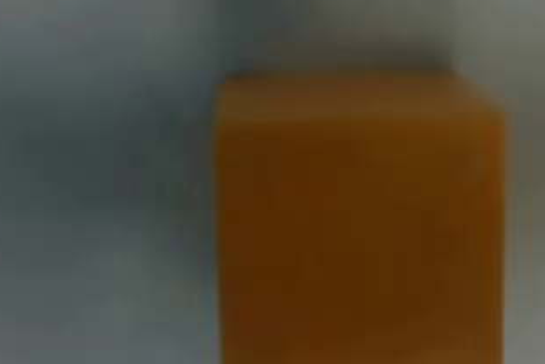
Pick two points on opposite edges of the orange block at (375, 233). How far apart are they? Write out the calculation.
Actual span ≈ 4.2 cm
Edges: (220, 238), (502, 230)
Span in pixels = sqrt((502 - 220)^2 + (238 - 230)^2) = 282 px
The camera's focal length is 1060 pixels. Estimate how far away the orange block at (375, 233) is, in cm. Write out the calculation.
Distance from the camera = focal length * actual span / span in pixels = 1060 * 4.2 / 282 = 15.8 cm
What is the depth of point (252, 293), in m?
0.16
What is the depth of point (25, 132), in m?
0.19
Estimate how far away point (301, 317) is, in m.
0.16
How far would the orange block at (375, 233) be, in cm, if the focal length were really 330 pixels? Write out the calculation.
Distance from the camera = focal length * actual span / span in pixels = 330 * 4.2 / 282 = 4.9 cm
